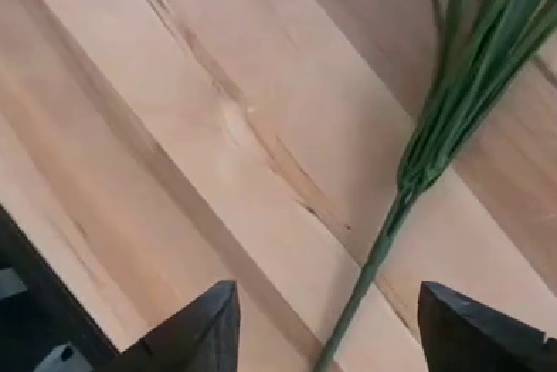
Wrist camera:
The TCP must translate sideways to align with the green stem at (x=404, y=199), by 1 inch to the right.
